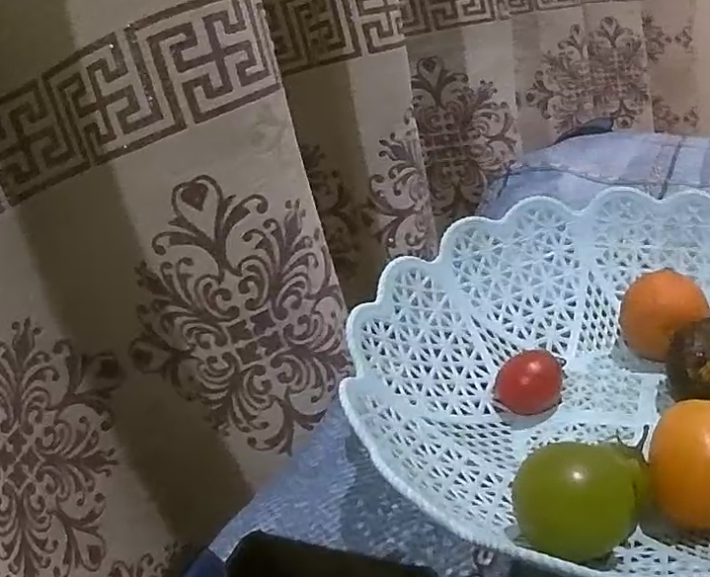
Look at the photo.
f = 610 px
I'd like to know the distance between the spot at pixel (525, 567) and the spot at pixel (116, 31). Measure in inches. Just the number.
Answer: 9.6
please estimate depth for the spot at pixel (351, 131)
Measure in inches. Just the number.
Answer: 13.2
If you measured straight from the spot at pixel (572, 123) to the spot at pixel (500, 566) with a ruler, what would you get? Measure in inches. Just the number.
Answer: 22.2
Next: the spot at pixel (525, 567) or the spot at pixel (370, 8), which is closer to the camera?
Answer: spot at pixel (525, 567)
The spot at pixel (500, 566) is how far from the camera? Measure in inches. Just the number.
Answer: 6.9
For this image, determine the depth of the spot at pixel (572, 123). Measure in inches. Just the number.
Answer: 24.7
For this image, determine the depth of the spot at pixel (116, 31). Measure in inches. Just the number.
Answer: 8.3
